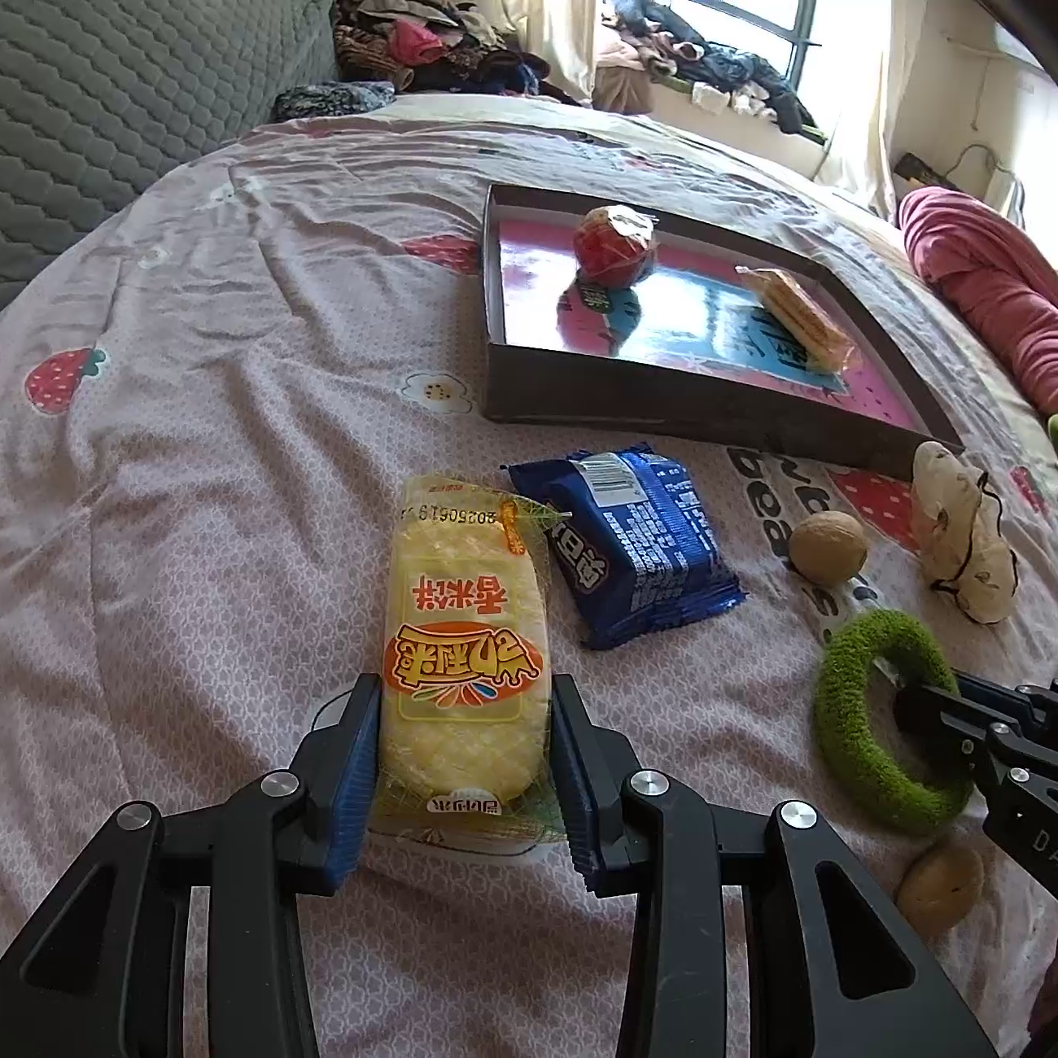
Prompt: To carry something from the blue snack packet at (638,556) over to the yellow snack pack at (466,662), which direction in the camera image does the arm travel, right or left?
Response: Left

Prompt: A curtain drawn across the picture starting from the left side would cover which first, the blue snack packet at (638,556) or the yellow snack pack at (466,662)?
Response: The yellow snack pack

